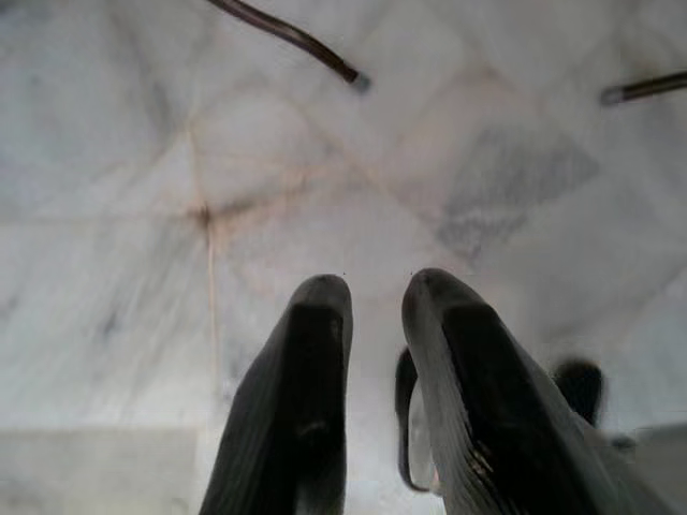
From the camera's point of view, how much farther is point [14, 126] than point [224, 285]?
~0.130 m.
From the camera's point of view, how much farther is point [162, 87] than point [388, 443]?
~0.103 m.
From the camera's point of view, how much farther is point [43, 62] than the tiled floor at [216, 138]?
~0.133 m.
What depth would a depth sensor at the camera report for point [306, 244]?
~0.665 m.
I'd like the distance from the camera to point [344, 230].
~0.664 m.
